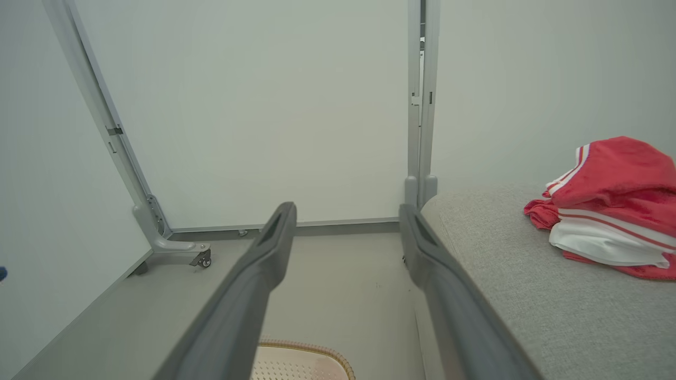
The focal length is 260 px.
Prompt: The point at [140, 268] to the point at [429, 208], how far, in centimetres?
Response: Looks like 102.3 centimetres.

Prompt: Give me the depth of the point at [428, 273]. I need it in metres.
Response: The camera is 0.080 metres from the point at [428, 273].

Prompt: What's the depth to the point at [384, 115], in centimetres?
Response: Roughly 79.5 centimetres from the viewpoint.

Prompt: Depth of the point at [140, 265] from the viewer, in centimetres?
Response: Approximately 93.1 centimetres.

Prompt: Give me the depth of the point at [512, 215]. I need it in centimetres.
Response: I'd say 39.9 centimetres.

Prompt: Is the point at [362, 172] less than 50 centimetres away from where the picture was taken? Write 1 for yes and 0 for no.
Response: 0

